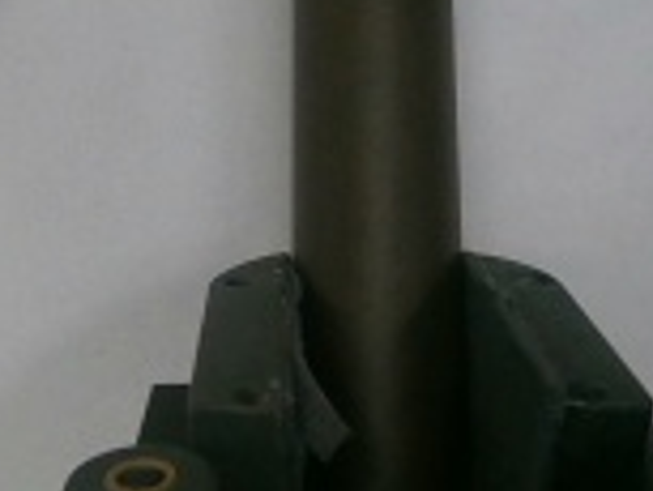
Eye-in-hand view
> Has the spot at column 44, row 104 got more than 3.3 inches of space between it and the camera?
Yes
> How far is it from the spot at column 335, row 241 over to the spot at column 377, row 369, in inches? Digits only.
0.5
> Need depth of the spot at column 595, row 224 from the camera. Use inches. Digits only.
4.6
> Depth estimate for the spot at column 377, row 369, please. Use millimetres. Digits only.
85
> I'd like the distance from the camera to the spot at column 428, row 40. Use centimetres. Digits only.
9.9
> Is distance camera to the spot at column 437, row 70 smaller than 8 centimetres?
No
